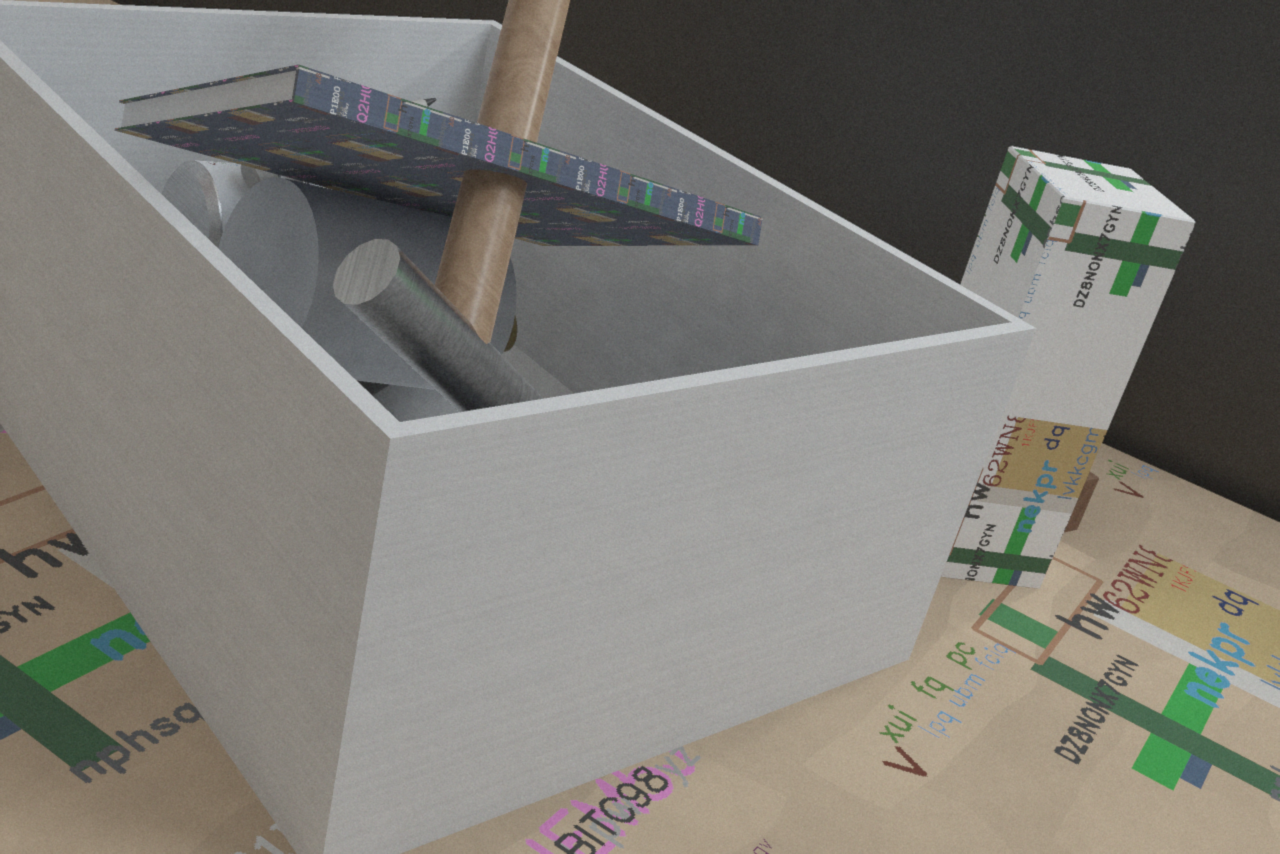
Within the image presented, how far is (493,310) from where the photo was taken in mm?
535

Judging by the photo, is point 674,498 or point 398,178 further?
point 398,178

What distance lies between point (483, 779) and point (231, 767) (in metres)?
0.090

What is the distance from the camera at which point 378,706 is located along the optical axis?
0.446 m

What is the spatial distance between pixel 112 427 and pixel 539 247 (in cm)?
31.9

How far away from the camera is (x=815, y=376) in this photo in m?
0.504

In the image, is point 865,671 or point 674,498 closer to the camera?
point 674,498

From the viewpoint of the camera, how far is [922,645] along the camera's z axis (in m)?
0.674

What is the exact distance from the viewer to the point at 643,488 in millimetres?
475

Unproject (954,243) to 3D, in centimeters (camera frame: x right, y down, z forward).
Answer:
(20.9, -12.2, 95.8)

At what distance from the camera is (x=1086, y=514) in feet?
2.725

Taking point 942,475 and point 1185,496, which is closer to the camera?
point 942,475

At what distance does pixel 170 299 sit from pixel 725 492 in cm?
20.2

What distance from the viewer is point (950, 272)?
0.965 m

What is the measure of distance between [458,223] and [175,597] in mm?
174

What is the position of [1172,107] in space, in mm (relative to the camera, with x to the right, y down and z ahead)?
(317, -190, 860)

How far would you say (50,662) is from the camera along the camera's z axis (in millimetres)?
535

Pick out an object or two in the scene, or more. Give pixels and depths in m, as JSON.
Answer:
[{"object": "hammer", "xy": [474, 240], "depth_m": 0.538}]
